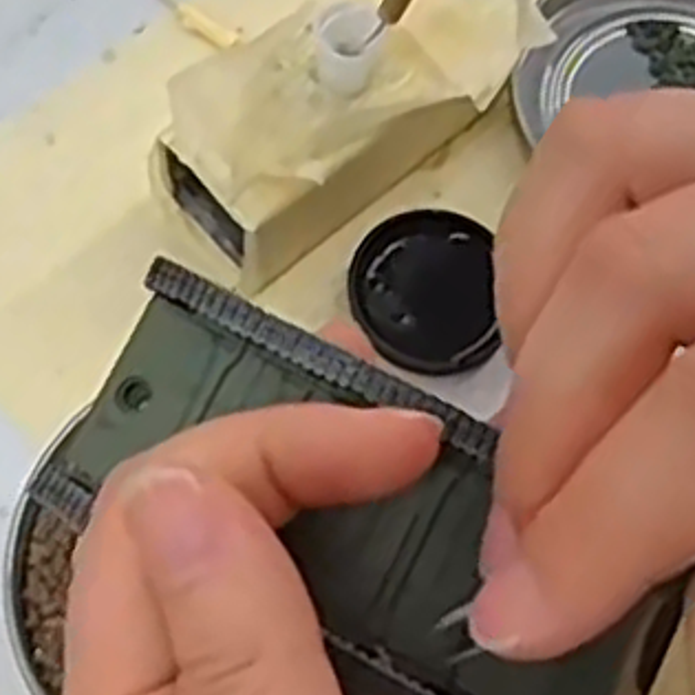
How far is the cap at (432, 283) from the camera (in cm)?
27.4
